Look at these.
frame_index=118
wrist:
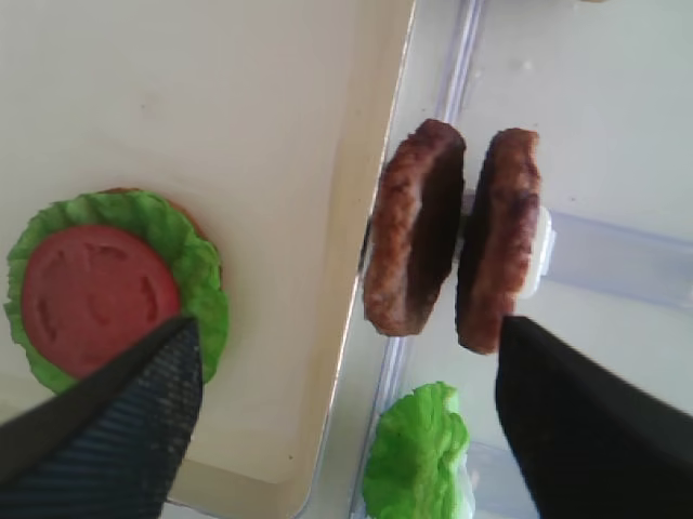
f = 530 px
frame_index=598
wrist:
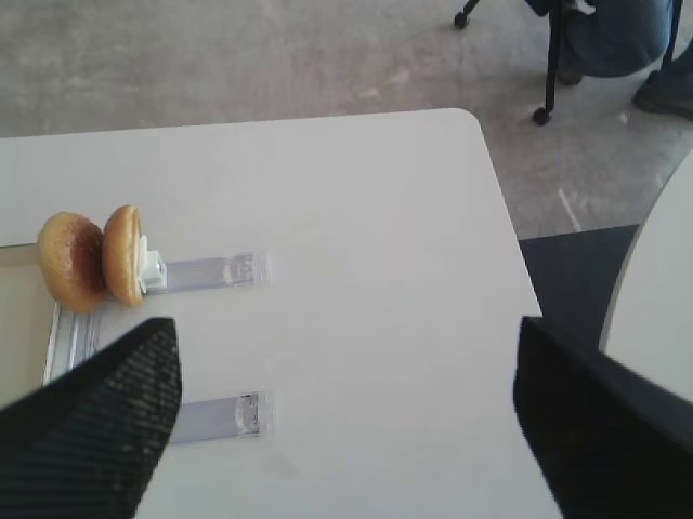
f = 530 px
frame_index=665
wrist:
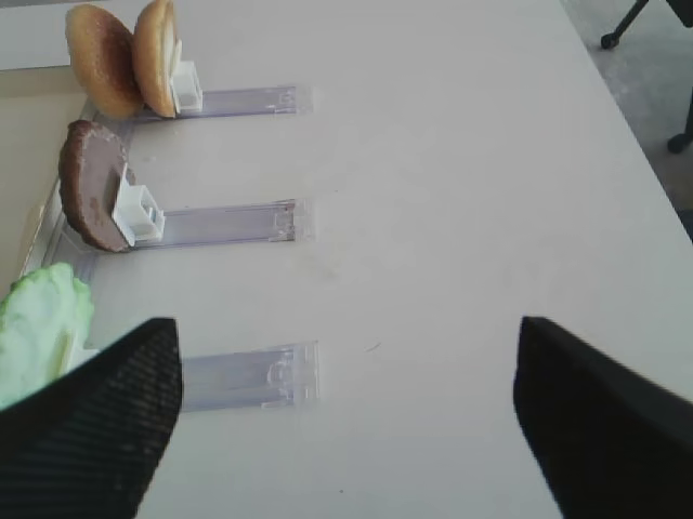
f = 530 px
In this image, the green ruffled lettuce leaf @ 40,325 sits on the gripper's left.
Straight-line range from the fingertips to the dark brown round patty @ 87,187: 276 mm.
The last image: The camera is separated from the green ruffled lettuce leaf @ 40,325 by 271 mm.
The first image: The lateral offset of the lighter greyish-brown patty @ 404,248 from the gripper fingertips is 20 mm to the right.
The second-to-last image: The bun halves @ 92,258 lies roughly 424 mm from the fingertips.
